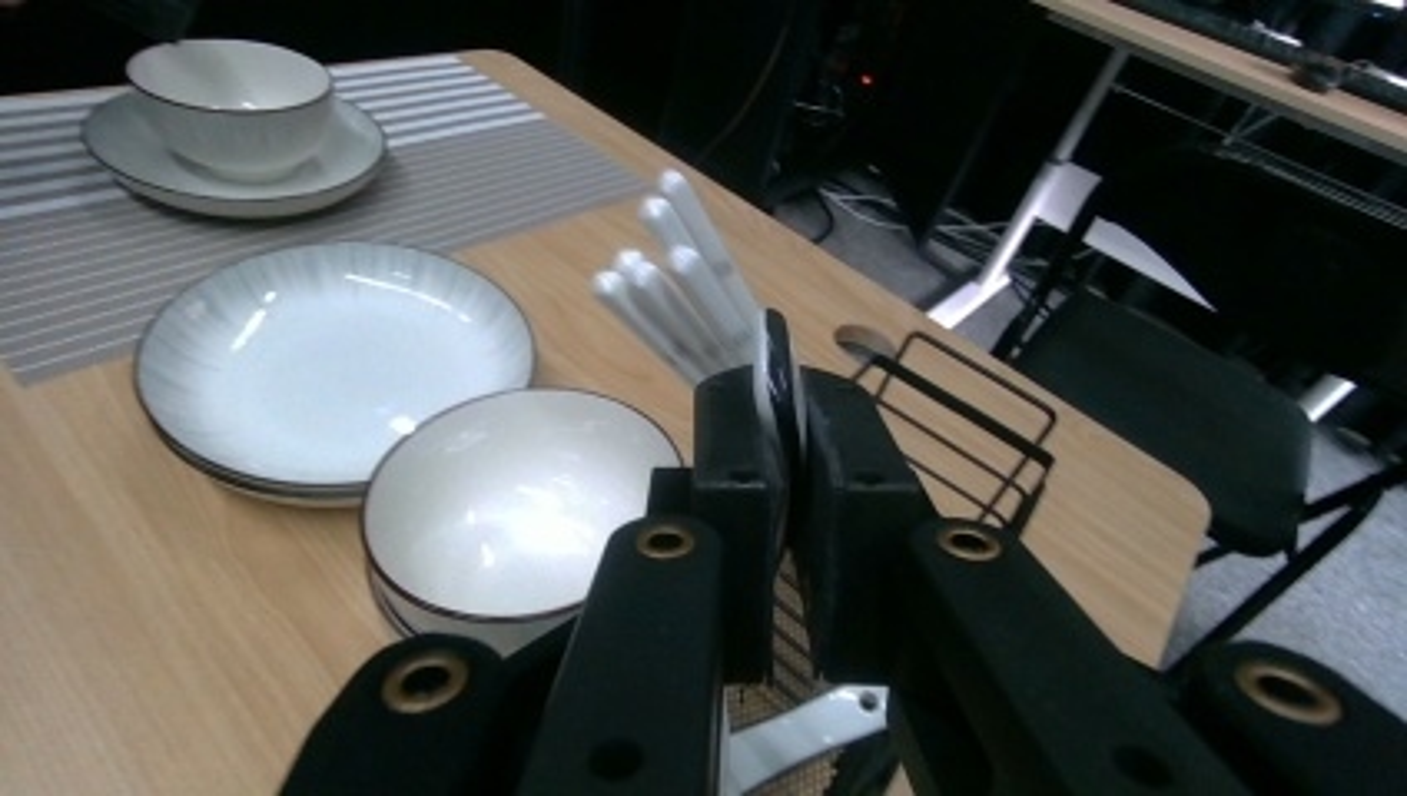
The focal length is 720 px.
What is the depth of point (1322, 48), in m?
1.297
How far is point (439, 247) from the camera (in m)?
0.505
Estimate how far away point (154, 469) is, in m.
0.331
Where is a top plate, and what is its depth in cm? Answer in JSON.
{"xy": [330, 339], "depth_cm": 40.0}
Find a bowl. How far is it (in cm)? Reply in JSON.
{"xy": [506, 489], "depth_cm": 29.8}
